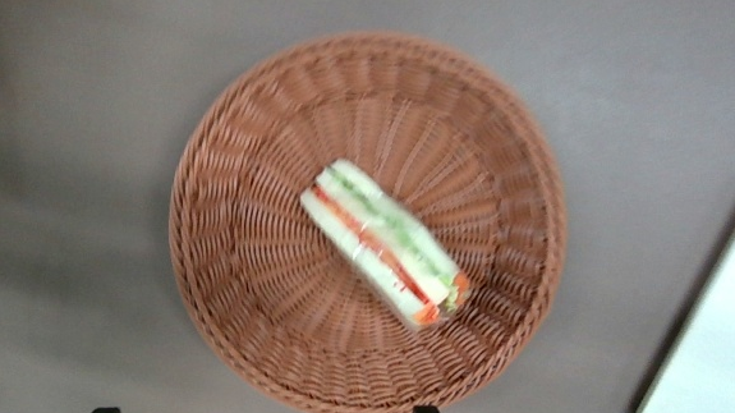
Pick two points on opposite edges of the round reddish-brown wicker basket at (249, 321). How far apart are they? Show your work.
Real size: about 29.1 cm
Opposite edges: (179, 289), (555, 164)
Size in pixels = sqrt((555 - 179)^2 + (289 - 164)^2) = 396 px
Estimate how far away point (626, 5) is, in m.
0.368
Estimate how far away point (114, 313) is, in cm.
45.4
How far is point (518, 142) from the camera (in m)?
0.349
